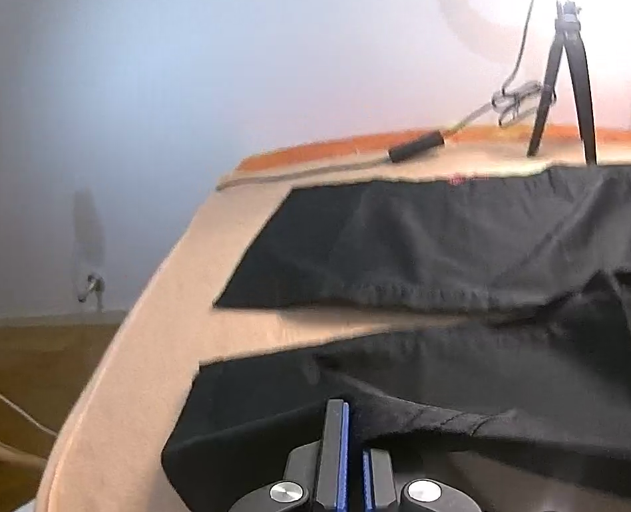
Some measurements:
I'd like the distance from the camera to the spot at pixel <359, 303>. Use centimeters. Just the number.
27.2
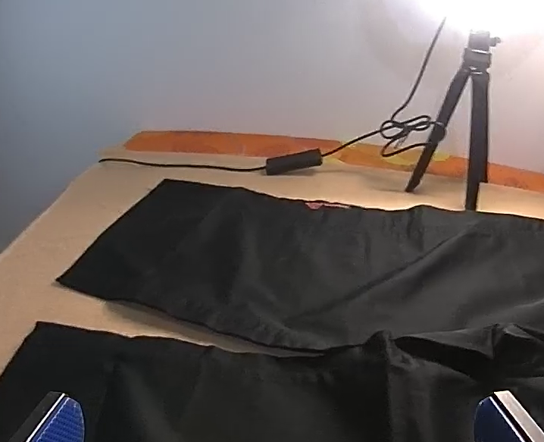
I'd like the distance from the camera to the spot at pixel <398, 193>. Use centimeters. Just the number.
50.6
